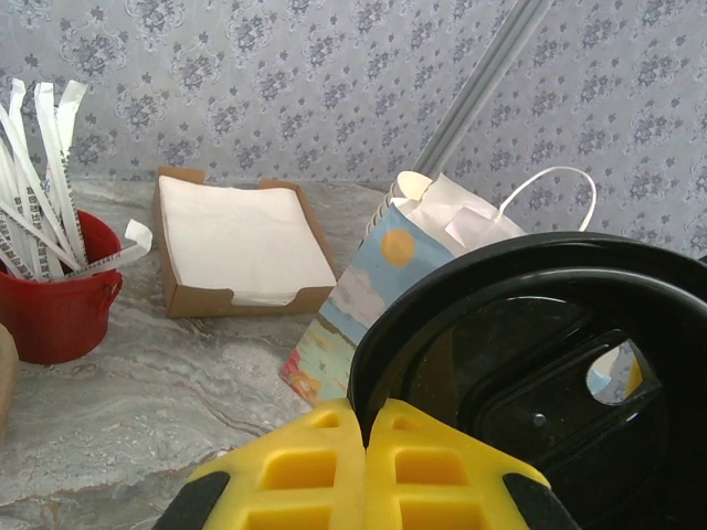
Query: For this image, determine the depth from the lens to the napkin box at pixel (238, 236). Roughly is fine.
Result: 567 mm.
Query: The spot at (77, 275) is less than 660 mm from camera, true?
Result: Yes.
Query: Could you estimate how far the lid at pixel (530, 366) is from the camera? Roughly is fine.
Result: 109 mm.
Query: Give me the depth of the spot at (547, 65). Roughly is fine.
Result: 774 mm.
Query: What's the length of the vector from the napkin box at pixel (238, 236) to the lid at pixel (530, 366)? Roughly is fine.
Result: 504 mm.
